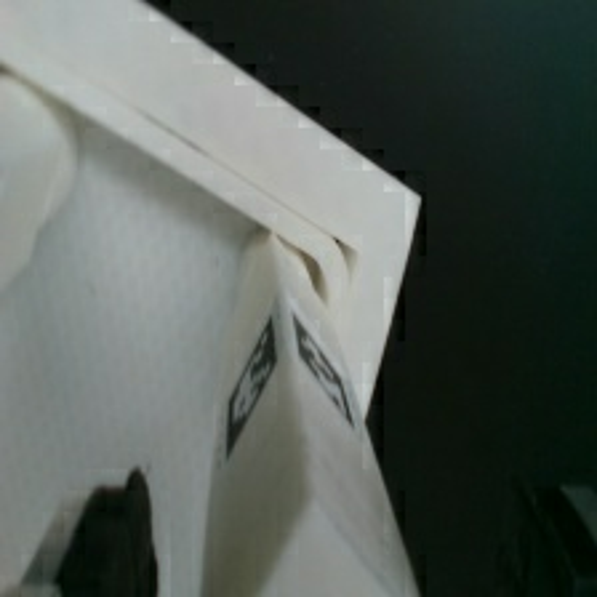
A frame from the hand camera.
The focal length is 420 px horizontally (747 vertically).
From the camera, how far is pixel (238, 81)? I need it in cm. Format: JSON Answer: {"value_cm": 15.7}
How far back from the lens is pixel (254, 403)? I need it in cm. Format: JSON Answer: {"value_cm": 9.4}
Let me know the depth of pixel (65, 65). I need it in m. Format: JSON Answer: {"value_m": 0.148}
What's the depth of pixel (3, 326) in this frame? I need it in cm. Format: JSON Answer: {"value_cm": 18.5}
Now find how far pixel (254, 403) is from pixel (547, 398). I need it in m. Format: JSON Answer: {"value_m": 0.202}
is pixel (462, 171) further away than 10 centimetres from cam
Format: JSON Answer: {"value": true}
